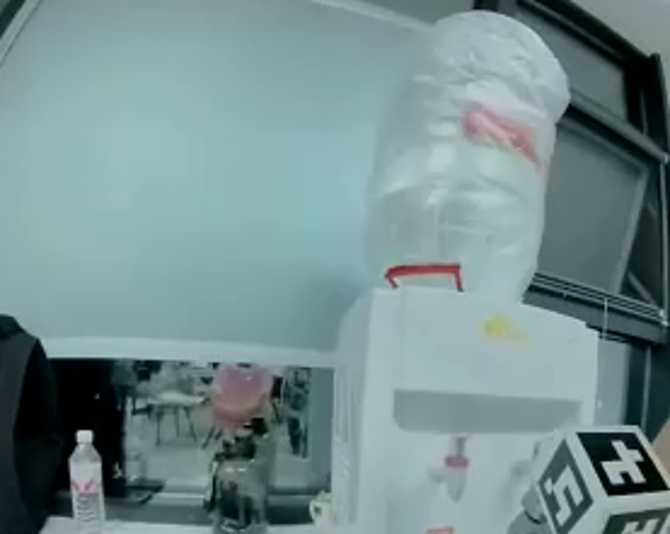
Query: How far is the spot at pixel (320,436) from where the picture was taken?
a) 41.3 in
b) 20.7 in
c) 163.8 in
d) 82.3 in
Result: a) 41.3 in
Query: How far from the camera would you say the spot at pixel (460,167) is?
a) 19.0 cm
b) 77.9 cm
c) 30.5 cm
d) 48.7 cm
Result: d) 48.7 cm
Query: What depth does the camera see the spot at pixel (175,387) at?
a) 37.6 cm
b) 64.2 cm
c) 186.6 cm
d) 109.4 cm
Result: d) 109.4 cm
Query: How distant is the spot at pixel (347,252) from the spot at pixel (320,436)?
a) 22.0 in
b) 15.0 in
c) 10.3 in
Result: a) 22.0 in
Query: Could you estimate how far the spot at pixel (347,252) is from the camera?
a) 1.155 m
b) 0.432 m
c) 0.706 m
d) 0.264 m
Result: a) 1.155 m
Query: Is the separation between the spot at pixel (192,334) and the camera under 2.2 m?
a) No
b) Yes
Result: b) Yes
